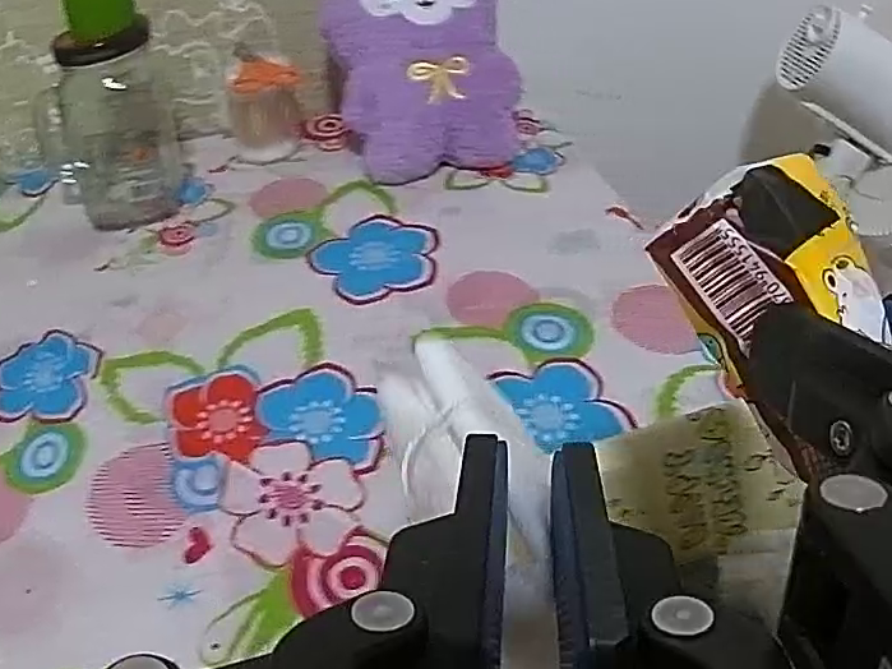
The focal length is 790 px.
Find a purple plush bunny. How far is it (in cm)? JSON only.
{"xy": [423, 59], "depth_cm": 54.9}
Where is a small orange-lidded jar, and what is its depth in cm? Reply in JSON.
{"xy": [263, 105], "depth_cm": 56.7}
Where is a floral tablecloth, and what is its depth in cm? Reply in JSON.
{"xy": [65, 387], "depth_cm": 38.2}
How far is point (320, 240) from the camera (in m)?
0.506
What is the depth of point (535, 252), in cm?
49.9
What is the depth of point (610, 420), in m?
0.377
